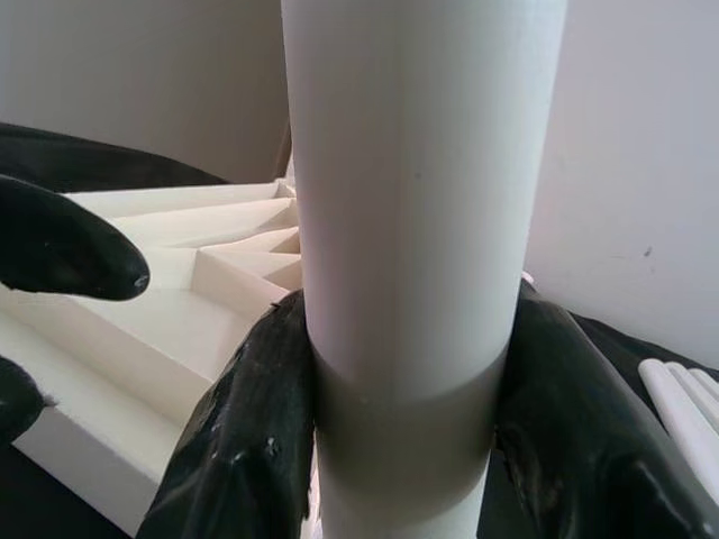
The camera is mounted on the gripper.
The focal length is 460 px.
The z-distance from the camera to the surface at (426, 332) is 6 centimeters.
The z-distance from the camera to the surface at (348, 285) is 6 centimeters.
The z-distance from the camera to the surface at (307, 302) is 7 centimeters.
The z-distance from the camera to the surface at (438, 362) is 6 centimeters.
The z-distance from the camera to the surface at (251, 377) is 6 centimeters.
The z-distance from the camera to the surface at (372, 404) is 7 centimeters.
